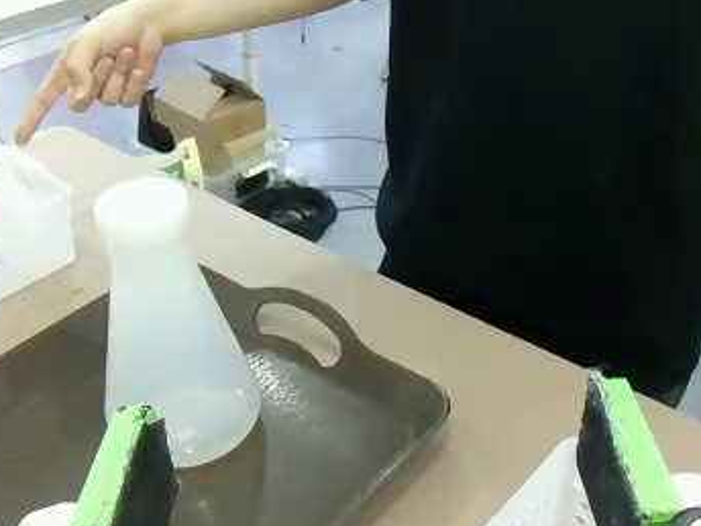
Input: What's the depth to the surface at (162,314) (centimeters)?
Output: Roughly 39.5 centimeters
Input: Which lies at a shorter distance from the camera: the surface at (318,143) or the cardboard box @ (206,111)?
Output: The cardboard box @ (206,111)
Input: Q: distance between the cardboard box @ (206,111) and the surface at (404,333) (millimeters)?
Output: Roughly 1886 millimeters
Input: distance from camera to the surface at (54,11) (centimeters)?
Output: Roughly 166.0 centimeters
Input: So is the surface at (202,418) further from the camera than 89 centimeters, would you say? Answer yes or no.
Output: No
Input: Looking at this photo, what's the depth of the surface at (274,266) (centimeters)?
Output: Roughly 64.4 centimeters
